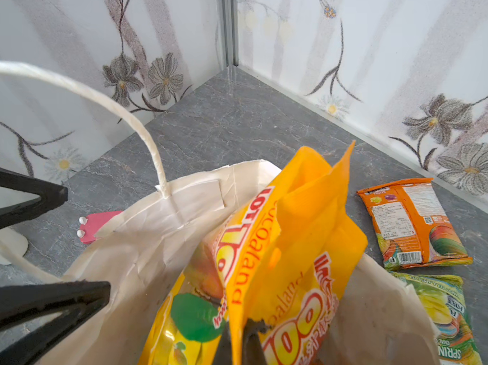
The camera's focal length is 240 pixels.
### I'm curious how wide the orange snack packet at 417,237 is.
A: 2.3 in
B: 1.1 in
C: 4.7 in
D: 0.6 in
C

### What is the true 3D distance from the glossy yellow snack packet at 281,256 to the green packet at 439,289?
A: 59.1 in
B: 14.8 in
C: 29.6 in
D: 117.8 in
B

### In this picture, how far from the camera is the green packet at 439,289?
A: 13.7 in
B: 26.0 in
A

